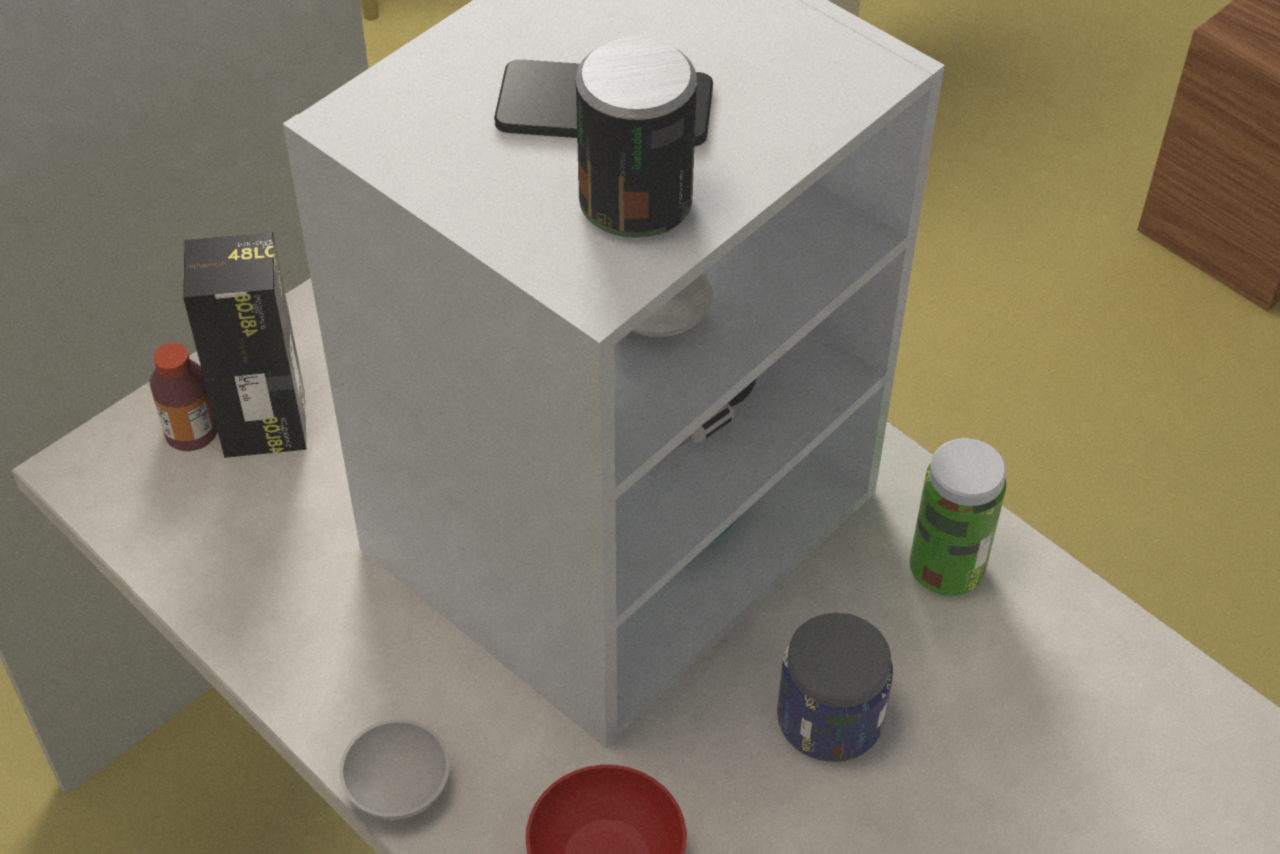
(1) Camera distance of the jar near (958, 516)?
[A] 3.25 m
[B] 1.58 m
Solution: B
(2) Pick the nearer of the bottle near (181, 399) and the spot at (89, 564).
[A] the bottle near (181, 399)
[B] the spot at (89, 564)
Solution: A
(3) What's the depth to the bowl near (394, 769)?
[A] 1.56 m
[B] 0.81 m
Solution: A
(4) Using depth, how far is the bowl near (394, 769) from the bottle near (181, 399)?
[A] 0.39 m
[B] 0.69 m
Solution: A
